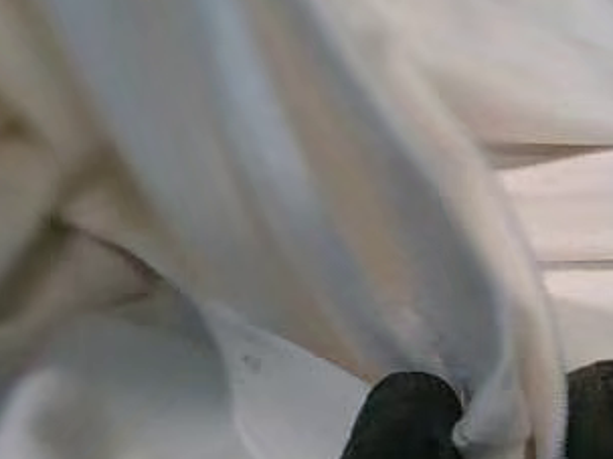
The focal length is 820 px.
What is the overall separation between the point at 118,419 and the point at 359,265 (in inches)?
2.10

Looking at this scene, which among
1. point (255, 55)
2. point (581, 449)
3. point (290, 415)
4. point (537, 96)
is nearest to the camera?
point (581, 449)

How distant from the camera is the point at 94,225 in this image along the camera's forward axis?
13.9 cm

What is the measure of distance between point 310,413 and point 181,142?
4.2cm

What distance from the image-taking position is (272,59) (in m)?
0.097

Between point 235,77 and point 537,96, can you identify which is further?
point 537,96

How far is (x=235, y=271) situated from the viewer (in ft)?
0.405

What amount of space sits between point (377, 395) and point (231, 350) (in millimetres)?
53

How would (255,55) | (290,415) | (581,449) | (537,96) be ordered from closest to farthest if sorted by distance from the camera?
(581,449) → (255,55) → (290,415) → (537,96)

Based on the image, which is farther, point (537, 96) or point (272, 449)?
point (537, 96)

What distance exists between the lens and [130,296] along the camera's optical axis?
0.490 feet

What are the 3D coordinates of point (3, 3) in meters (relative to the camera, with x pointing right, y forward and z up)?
(-0.038, 0.113, 0.028)

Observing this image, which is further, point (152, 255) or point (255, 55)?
point (152, 255)

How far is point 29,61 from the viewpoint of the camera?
11.8 cm

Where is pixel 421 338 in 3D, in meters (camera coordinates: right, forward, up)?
(0.014, 0.097, -0.013)

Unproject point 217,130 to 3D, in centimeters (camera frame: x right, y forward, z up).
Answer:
(-1.1, 10.7, 1.2)

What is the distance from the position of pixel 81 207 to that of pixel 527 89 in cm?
10.9

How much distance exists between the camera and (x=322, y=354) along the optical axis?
0.121m

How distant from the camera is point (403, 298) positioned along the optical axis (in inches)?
3.91

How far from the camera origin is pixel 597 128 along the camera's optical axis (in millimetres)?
189

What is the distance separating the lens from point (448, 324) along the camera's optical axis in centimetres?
9.2

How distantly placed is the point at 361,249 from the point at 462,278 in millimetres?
17

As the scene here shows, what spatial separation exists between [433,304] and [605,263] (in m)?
0.076
